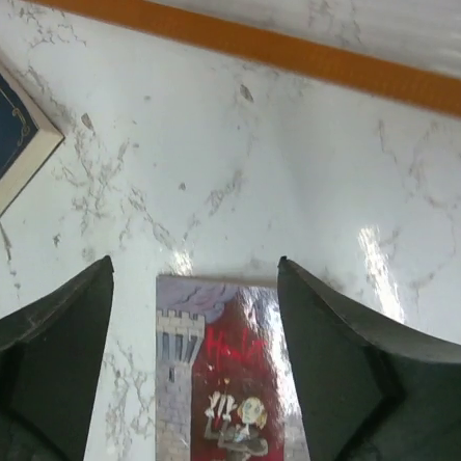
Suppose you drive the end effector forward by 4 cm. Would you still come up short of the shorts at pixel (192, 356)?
Shorts not visible.
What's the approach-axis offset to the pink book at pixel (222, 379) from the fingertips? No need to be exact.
Roughly 2 cm.
